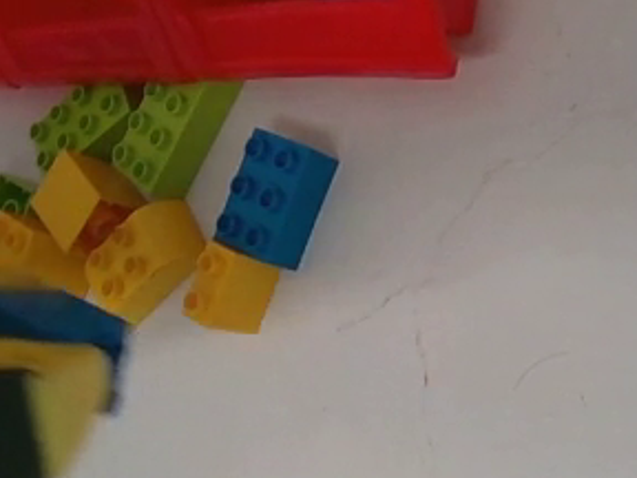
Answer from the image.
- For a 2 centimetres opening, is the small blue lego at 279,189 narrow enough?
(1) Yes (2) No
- 2
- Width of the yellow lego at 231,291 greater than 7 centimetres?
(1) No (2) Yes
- 1
